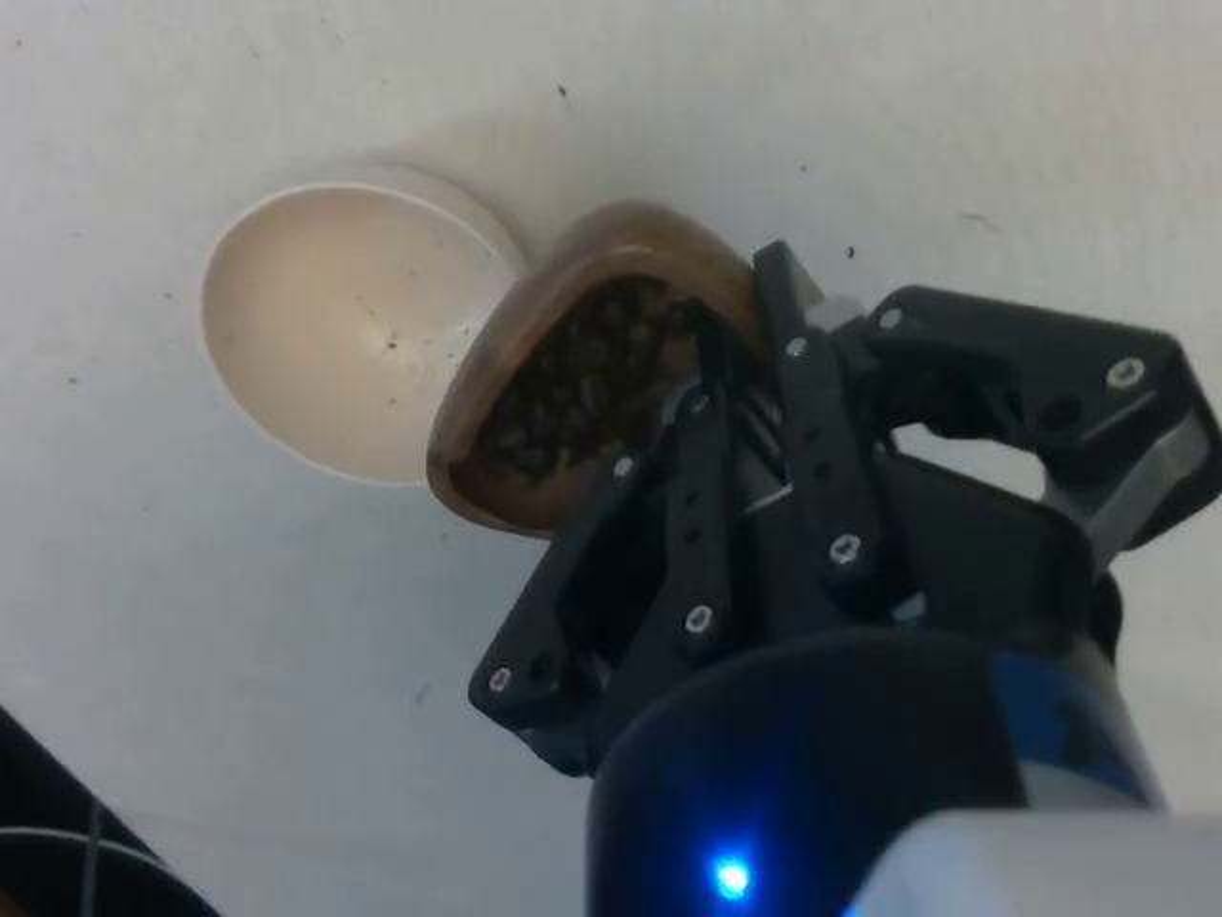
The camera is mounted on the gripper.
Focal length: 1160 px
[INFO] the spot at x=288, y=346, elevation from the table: 3cm.
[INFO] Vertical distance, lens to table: 37cm.
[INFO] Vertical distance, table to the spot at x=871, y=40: 0cm.
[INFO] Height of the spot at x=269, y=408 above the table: 5cm.
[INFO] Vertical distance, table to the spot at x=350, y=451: 5cm.
